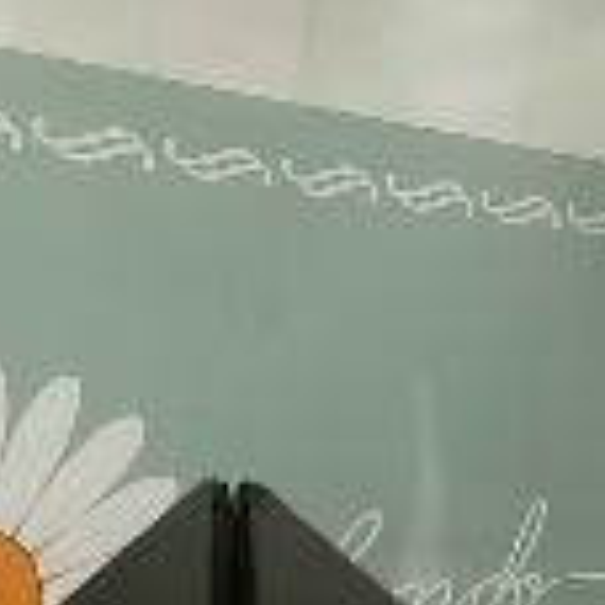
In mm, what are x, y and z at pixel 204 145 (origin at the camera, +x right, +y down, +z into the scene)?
(-25, -39, 320)

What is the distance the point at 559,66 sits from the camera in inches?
15.05

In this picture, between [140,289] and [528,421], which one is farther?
[528,421]

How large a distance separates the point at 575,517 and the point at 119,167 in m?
0.193

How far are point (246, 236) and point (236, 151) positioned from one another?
22 mm

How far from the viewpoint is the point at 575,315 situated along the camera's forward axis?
39.8 cm

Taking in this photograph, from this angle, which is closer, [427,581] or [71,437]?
[71,437]

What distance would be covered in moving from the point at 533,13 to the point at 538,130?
1.33 inches

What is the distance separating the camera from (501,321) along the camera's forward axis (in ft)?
1.252

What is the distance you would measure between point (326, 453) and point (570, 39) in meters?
0.144

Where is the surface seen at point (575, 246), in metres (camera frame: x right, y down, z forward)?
(0.084, -0.017, 0.395)

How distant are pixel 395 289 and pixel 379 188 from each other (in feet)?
0.095

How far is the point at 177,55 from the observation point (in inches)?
12.35

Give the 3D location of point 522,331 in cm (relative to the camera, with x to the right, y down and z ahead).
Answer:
(6.6, 0.9, 38.6)

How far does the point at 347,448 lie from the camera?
0.355 m

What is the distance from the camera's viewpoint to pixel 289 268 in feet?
1.110

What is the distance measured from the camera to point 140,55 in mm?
308

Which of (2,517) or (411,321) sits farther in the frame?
(411,321)

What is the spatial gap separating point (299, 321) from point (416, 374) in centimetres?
4.4

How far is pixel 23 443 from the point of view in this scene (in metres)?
0.302

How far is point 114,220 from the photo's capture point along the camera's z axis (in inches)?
12.17
